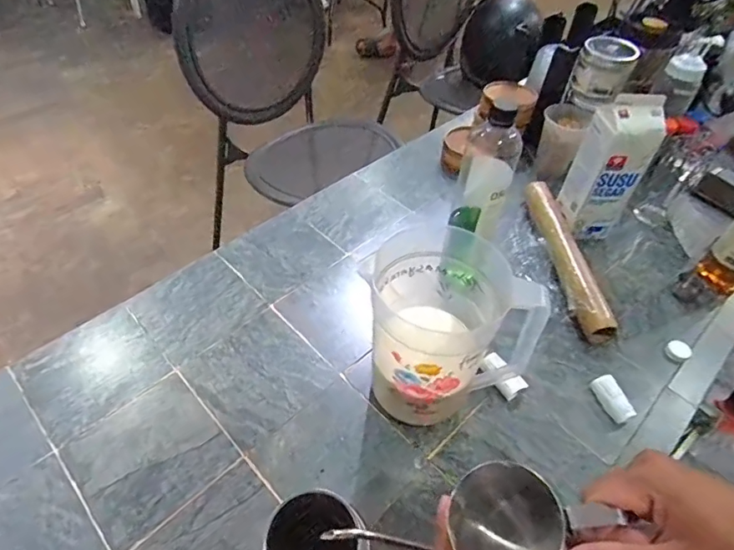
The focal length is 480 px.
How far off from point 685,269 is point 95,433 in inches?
34.78

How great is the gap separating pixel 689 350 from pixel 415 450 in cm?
40.8

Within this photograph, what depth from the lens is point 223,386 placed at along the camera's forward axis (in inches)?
23.52

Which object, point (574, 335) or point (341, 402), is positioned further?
point (574, 335)

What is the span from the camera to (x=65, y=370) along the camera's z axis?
611mm

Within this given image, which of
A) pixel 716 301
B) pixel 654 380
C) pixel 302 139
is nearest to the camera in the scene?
pixel 654 380

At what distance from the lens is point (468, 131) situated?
88.4 cm

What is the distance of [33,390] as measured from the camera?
59.3 cm

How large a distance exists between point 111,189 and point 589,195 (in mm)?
2284

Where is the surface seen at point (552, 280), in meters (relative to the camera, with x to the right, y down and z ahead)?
(0.280, 0.007, 0.722)

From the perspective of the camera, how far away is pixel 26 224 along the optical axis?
7.191 ft

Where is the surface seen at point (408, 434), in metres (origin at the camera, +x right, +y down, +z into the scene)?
(0.049, 0.190, 0.569)

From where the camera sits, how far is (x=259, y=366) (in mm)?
619

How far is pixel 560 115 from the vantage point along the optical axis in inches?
34.98

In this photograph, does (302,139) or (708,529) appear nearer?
(708,529)

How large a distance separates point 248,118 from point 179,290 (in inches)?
26.72

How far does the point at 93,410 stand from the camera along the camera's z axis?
576mm

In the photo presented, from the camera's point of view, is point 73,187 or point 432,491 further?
point 73,187

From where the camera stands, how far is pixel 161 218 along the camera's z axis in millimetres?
2060

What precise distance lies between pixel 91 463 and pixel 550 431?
1.744ft

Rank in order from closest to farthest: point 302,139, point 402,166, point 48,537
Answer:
1. point 48,537
2. point 402,166
3. point 302,139

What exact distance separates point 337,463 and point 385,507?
0.228ft

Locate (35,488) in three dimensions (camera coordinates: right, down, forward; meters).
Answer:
(-0.360, 0.232, 0.518)
